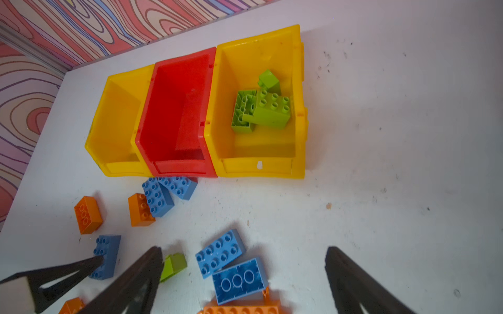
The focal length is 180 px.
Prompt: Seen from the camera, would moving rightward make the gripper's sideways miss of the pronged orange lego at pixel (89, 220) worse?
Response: yes

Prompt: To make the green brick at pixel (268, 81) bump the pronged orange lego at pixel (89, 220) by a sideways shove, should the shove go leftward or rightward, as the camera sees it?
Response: leftward

